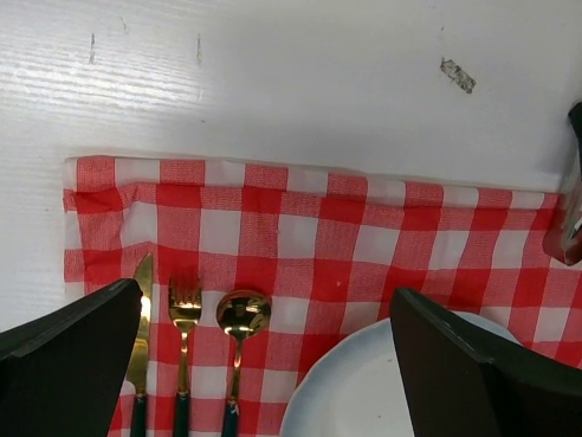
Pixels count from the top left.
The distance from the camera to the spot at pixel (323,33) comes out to 30.4 cm.
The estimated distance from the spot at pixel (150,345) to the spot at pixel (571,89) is 35.9 cm.
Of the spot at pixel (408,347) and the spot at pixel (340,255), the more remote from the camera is the spot at pixel (340,255).
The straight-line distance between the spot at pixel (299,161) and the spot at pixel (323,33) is 8.3 cm.
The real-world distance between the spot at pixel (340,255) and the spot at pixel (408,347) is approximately 20.5 cm.
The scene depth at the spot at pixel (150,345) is 34.1 cm.
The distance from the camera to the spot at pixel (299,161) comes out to 32.4 cm.
